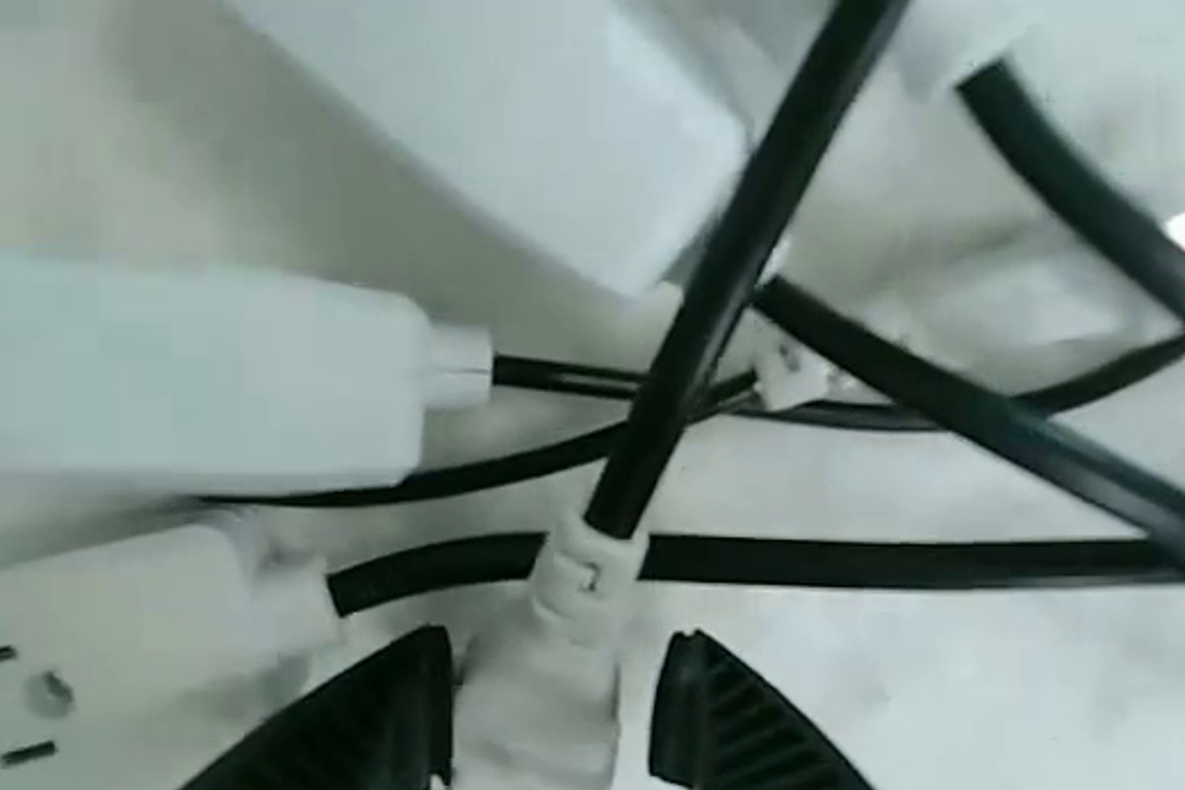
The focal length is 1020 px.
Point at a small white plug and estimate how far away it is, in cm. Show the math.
Pixel: (532, 716)
Endpoints: (466, 655), (620, 676)
Size in pixels = sqrt((620 - 466)^2 + (676 - 655)^2) = 155 px
Real size: about 1.9 cm
Depth = focal length * real size / size in pixels = 1020 * 1.9 / 155 = 12.5 cm
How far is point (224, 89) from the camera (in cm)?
11.8
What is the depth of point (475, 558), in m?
0.117
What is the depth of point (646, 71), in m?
0.086
